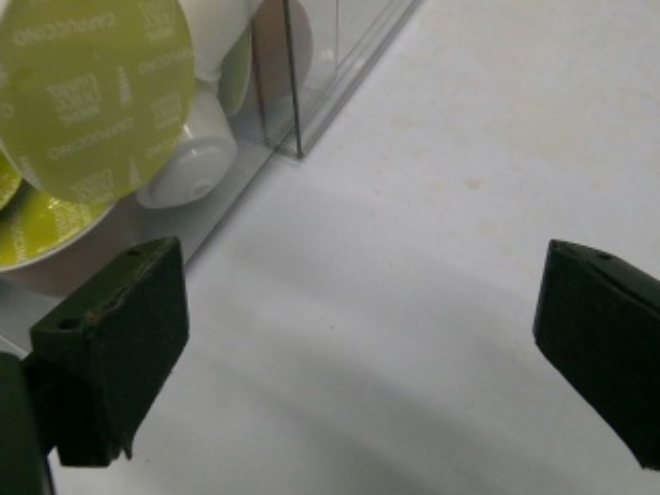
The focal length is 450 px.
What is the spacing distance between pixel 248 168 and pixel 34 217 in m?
0.08

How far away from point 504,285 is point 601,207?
55 millimetres

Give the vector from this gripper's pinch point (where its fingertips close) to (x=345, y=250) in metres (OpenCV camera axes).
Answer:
(-0.002, -0.005, 0.048)

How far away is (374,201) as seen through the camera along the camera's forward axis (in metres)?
0.17

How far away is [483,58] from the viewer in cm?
22.2

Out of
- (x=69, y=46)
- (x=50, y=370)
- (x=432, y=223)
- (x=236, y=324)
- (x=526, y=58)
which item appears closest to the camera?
(x=50, y=370)

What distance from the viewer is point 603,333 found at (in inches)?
2.96

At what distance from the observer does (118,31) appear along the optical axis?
0.299 feet

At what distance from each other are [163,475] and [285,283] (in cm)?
6.6

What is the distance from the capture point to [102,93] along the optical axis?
0.306 ft

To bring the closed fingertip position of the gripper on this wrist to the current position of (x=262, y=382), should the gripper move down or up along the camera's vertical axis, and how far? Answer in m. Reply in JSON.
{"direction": "down", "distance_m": 0.034}

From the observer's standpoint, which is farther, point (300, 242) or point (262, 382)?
point (300, 242)

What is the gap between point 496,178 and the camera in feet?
0.58

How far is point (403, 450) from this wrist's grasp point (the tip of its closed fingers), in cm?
5.3

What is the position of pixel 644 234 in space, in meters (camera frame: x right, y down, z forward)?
(0.114, -0.005, 0.163)

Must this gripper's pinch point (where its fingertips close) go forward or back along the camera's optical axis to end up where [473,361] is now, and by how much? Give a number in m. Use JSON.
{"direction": "forward", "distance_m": 0.025}

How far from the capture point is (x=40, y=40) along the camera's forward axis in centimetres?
7.8

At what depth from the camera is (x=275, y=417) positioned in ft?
0.42

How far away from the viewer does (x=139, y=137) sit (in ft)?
0.35

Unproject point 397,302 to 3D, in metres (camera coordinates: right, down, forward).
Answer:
(0.022, 0.018, 0.149)

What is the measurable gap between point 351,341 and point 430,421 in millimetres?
33

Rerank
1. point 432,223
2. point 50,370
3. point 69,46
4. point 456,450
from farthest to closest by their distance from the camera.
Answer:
point 432,223 → point 456,450 → point 69,46 → point 50,370

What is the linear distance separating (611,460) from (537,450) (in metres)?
0.02

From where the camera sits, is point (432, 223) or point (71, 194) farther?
point (432, 223)

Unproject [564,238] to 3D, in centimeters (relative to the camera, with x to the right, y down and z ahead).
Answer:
(8.5, -0.3, 16.2)

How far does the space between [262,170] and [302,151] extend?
0.057ft

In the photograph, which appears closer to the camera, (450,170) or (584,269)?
(584,269)
